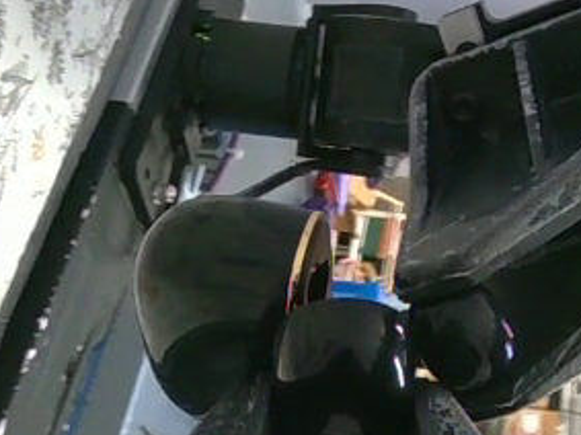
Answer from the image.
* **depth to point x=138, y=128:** 17.4 inches
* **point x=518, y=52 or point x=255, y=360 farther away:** Point x=518, y=52
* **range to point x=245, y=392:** 5.2 inches
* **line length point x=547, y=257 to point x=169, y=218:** 3.3 inches
